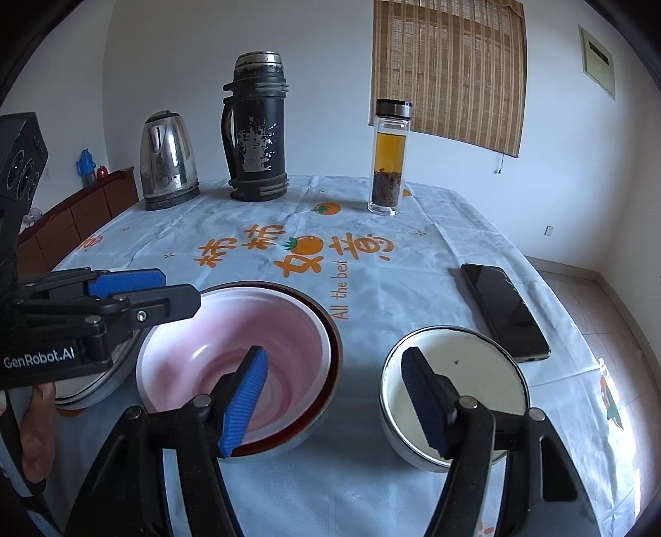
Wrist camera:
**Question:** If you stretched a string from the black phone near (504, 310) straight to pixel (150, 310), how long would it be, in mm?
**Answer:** approx 325 millimetres

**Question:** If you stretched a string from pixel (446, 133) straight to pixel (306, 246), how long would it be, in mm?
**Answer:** approx 1690 millimetres

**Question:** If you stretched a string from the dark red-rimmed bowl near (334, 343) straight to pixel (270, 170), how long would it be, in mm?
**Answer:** approx 449 millimetres

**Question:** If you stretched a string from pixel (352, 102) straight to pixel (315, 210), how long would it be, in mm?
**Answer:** approx 1399 millimetres

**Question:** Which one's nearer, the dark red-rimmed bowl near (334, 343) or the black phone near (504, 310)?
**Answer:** That's the dark red-rimmed bowl.

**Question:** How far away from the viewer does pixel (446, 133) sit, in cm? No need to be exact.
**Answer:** Pixel (446, 133) sits about 142 centimetres away.

